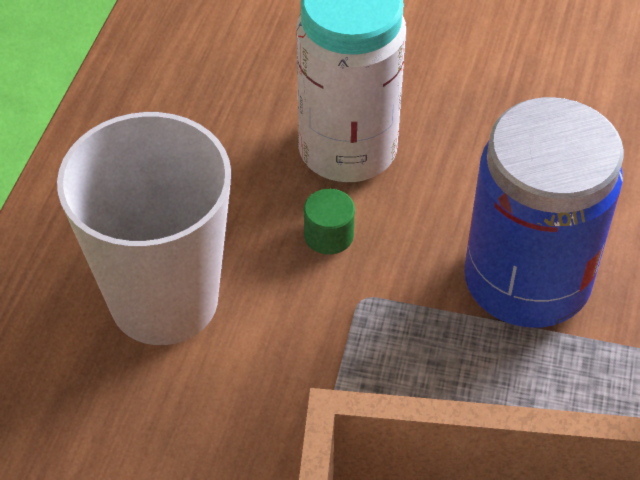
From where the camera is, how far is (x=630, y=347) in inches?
29.05

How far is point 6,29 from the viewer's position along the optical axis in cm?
194.4

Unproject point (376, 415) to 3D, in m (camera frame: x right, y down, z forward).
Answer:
(0.024, 0.075, 0.576)

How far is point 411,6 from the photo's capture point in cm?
90.0

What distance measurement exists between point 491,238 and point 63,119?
0.968 feet

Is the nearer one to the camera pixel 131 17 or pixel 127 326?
pixel 127 326

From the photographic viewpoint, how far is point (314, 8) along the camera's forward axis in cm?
72.2

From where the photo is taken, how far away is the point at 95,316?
2.466 feet

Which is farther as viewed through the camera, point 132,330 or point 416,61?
point 416,61

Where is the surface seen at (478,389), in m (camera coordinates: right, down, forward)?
(0.085, 0.080, 0.722)

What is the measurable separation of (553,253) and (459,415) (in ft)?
0.461

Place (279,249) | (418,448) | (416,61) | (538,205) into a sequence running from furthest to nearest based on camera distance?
(416,61)
(279,249)
(538,205)
(418,448)

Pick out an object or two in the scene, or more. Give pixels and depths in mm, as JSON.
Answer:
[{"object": "cylinder", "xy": [329, 221], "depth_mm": 759}, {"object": "cup", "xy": [146, 201], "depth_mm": 739}]

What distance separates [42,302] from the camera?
29.81 inches

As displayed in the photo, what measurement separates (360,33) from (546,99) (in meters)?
0.104

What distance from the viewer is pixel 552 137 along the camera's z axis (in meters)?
0.673

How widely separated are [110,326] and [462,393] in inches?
7.75

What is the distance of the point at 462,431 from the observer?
57.7 cm
